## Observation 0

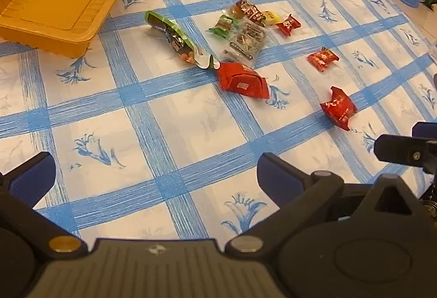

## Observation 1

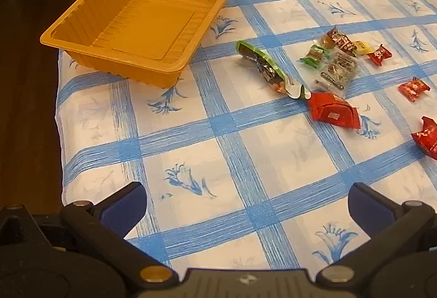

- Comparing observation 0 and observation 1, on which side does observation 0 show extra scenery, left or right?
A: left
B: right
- B
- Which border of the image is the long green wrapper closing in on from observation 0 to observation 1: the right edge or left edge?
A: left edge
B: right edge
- B
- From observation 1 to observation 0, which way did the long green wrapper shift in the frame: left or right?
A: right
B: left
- B
